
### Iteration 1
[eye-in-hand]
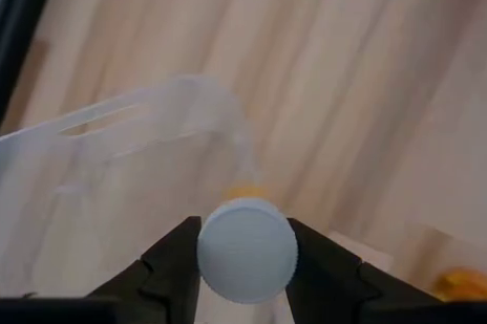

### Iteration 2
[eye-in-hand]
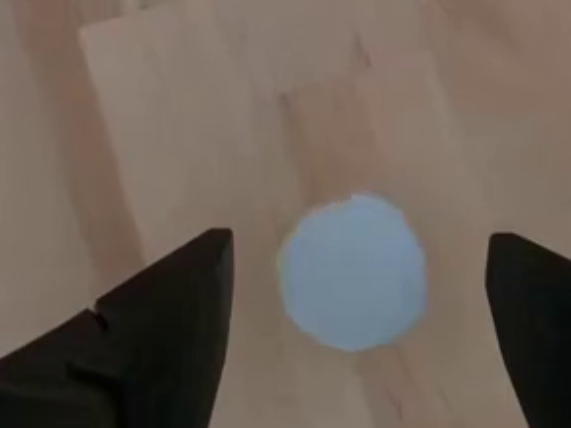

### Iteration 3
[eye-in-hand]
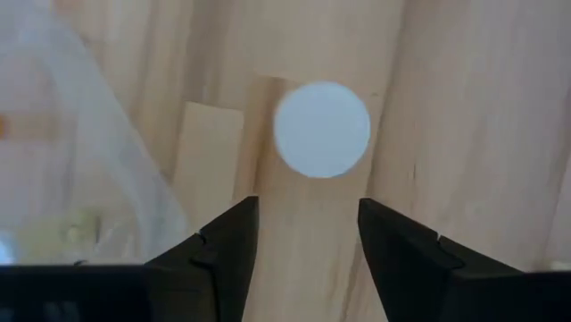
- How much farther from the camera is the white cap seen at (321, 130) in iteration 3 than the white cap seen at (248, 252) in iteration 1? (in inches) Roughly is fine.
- 2 in
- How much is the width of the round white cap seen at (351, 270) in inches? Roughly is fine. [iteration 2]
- 1 in
